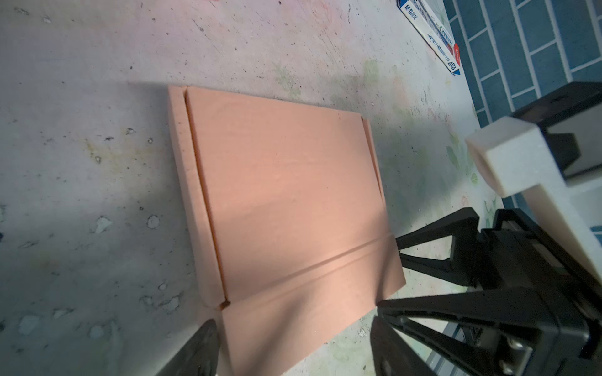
Input: Tell me the horizontal and vertical moves to align the end effector with the box at 295,251. No need to be exact. Tell me briefly.
Output: Translate 0 cm to the right and 1 cm up.
